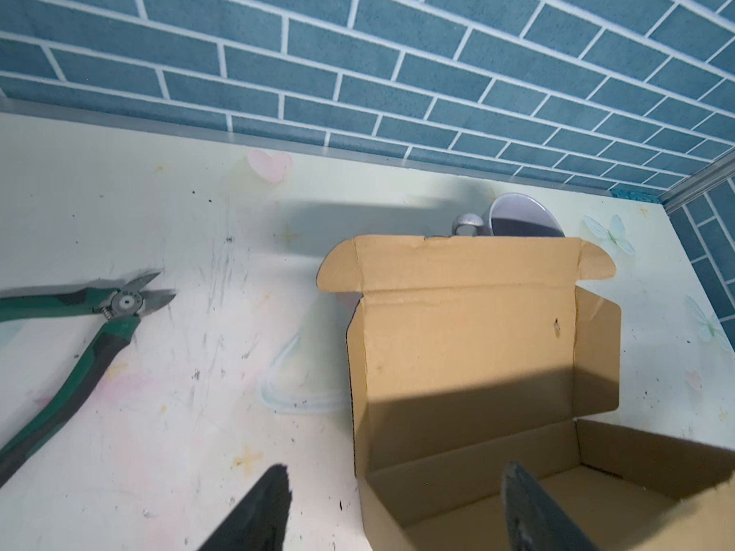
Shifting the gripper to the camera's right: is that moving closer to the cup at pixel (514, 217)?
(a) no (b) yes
b

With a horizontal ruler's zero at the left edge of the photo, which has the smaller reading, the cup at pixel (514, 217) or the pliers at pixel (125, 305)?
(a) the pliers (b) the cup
a

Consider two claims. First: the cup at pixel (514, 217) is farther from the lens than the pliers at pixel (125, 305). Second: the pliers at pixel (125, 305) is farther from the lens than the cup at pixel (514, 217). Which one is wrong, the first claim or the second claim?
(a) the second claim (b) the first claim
a

